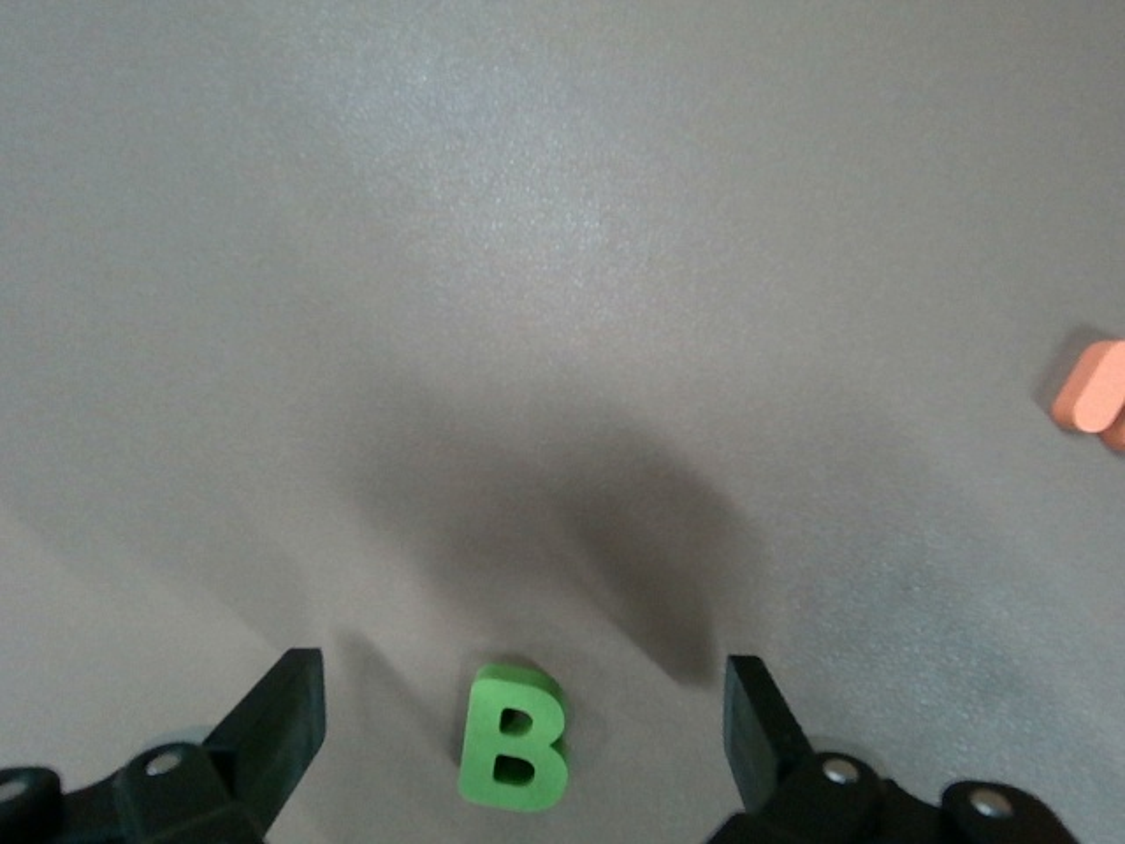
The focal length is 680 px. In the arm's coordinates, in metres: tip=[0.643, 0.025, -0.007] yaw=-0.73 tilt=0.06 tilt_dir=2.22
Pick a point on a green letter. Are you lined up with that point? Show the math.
Green letter: at (514, 765)
Where the gripper would land: (525, 687)
Gap right in the image ~ -0.002 m
Gap up in the image ~ -0.017 m
Image right, in the arm's axes = (cos(yaw), sin(yaw)) = (cos(-0.73), sin(-0.73)) = (0.745, -0.667)
Image up, in the arm's axes = (-sin(yaw), cos(yaw)) = (0.667, 0.745)
Move = gap right * image right + gap up * image up = -0.002 * (0.745, -0.667) + (-0.017) * (0.667, 0.745) = (-0.013, -0.011) m
Target = tip + move = (0.643, 0.025) + (-0.013, -0.011) = (0.630, 0.014) m
Length of the move = sqrt((-0.013)**2 + (-0.011)**2) = 0.017 m
Lined up (within 0.02 m)? 0.017 < 0.02, so yes
